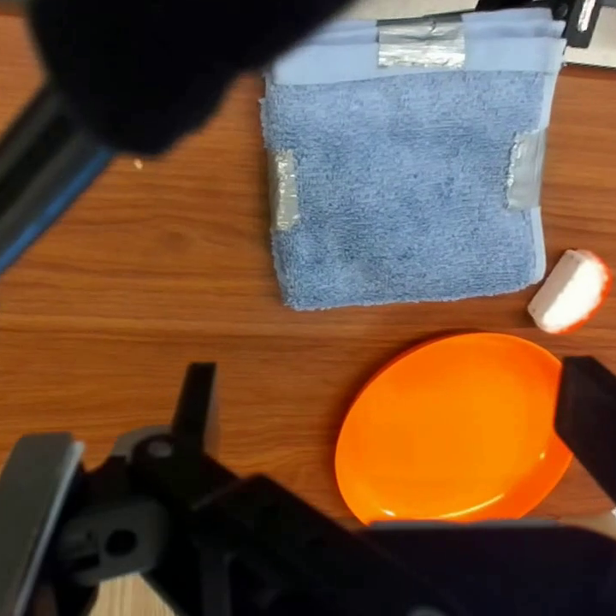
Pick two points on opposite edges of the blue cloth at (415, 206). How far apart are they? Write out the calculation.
True size ~ 14.2 cm
Edge pixels: (412, 71), (418, 301)
Size in the image = sqrt((418 - 412)**2 + (301 - 71)**2) = 230 px
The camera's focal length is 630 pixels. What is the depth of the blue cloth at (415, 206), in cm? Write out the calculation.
Distance from the camera = focal length * true size / size in the image = 630 * 14.2 / 230 = 38.9 cm
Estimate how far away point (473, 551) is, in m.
0.088
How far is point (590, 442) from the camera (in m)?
0.142
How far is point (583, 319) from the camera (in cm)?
42.9
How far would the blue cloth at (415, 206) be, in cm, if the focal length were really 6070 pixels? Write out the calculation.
Distance from the camera = focal length * true size / size in the image = 6070 * 14.2 / 230 = 374.8 cm
